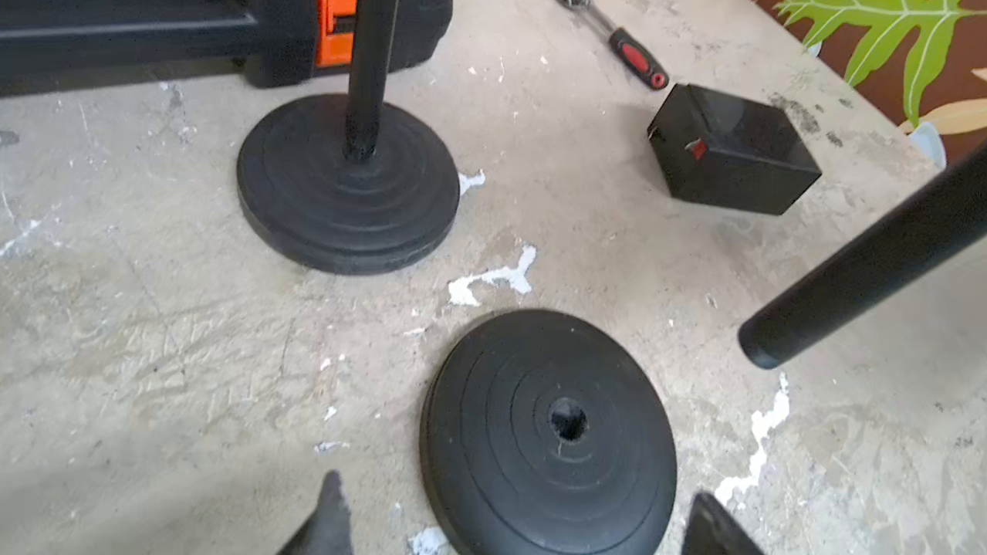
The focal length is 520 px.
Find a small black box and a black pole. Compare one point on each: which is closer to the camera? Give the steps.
Small black box: pixel (728, 148), depth ≈ 34.1 cm
Black pole: pixel (975, 196), depth ≈ 11.3 cm
Depths: 11.3 < 34.1
Closer: black pole
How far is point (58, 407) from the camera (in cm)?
18.0
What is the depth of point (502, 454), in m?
0.20
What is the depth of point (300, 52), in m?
0.29
